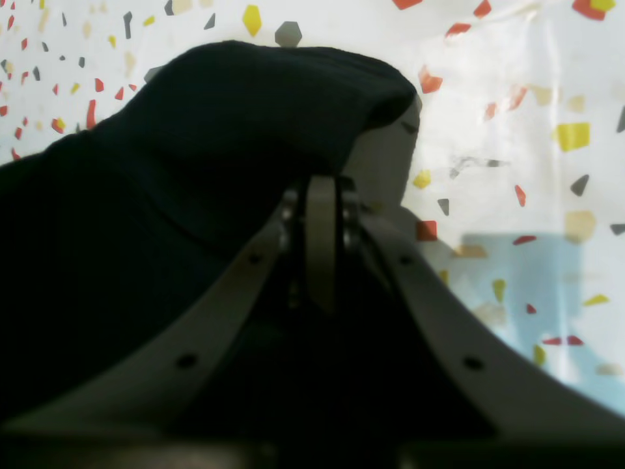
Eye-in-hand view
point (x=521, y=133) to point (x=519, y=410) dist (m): 0.122
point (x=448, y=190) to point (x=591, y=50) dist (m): 0.070
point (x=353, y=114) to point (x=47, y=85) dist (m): 0.247
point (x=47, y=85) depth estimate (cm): 25.8
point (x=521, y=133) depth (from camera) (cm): 13.6
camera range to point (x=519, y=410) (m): 0.048
